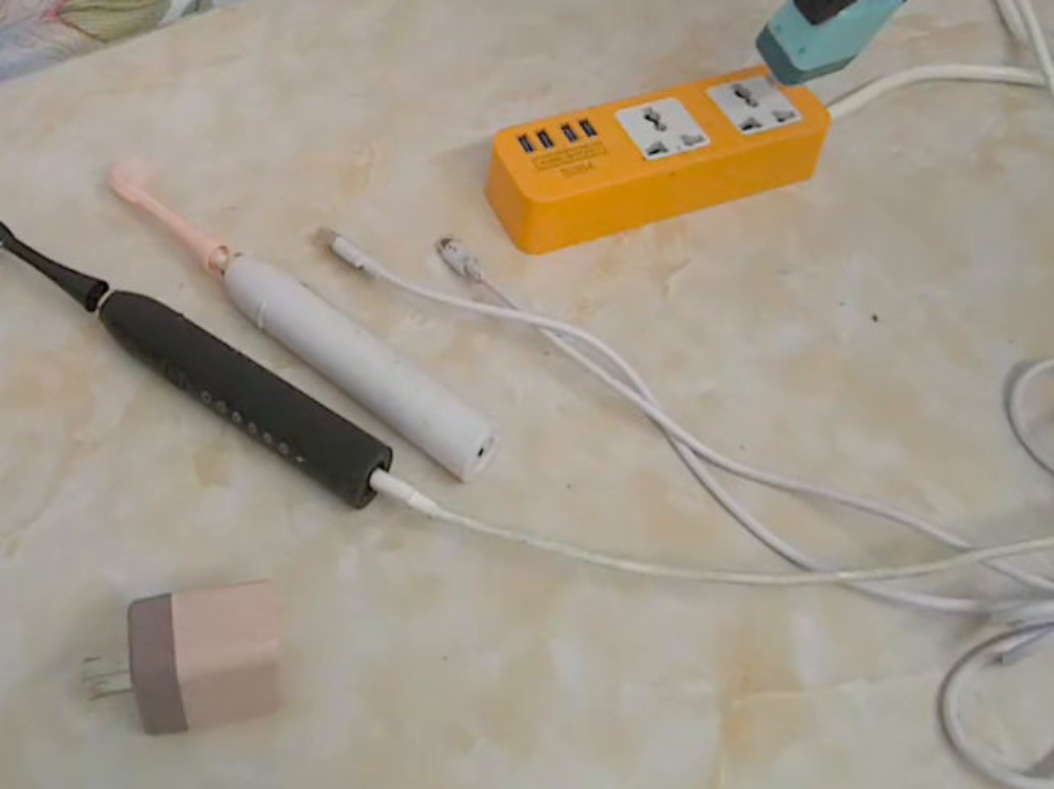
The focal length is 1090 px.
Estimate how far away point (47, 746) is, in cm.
34.3
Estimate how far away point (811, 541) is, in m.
0.40
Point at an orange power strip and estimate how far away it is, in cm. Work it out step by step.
Location: (631, 162)
Endpoints: (489, 199), (827, 114)
Span in the image = √((827 − 489)² + (199 − 114)²) = 349 px
Real span ≈ 16.5 cm
Depth = focal length × real span ÷ span in the image = 1090 × 16.5 ÷ 349 = 51.5 cm
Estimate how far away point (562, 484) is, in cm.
40.9
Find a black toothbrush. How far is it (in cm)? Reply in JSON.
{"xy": [168, 344], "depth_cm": 42.4}
